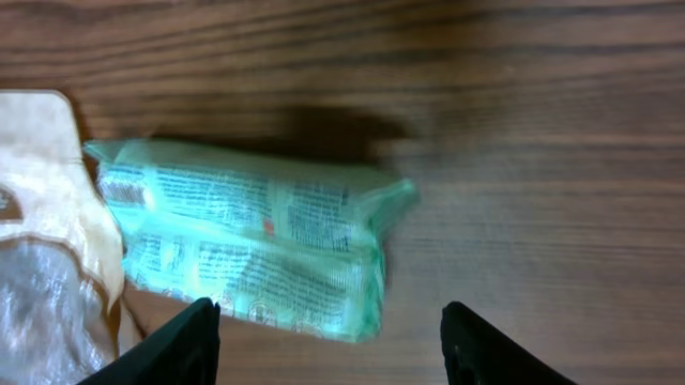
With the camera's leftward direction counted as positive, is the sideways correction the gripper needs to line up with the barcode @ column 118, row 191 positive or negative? Positive
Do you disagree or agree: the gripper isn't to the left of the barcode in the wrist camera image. Agree
